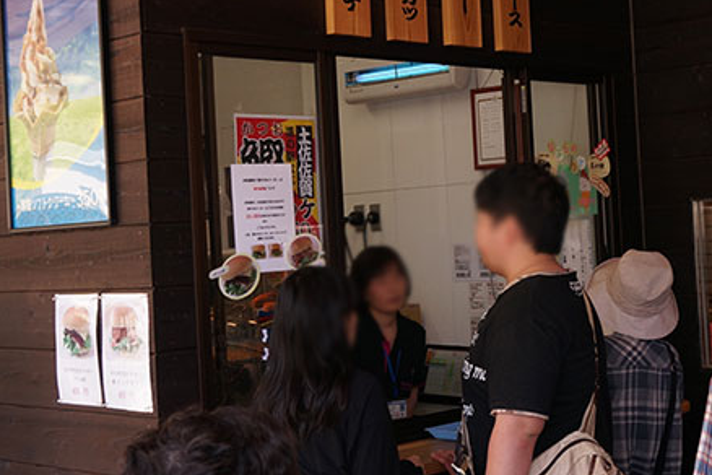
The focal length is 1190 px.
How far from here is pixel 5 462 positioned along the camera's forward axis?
4.01 meters

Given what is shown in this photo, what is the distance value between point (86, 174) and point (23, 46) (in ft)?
1.74

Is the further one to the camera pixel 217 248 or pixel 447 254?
pixel 447 254

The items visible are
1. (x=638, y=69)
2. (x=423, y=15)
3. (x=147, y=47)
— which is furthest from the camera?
(x=638, y=69)

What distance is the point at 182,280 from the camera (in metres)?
3.42

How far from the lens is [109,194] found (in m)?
3.45

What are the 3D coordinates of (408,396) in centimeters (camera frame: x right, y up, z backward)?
(20, -58, -437)

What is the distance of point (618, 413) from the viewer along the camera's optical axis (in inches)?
145

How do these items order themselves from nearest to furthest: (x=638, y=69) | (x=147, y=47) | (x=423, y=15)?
(x=147, y=47) < (x=423, y=15) < (x=638, y=69)

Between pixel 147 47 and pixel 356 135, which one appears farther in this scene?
pixel 356 135

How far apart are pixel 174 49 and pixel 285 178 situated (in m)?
0.54

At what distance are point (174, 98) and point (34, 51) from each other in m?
0.58

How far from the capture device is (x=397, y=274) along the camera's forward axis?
4.42 metres

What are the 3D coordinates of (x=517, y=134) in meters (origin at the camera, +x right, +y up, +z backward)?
(0.61, 0.39, -4.42)

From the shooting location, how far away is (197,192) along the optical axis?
3454 millimetres

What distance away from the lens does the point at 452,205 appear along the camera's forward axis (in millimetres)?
5402

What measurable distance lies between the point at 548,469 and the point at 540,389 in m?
0.21

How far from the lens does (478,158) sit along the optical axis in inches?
196

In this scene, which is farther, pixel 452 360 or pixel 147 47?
pixel 452 360

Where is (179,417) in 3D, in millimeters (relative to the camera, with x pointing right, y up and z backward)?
(-231, -236, -1599)

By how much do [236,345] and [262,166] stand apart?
0.54m

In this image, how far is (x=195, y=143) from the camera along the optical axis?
11.3ft

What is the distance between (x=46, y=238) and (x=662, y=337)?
194cm
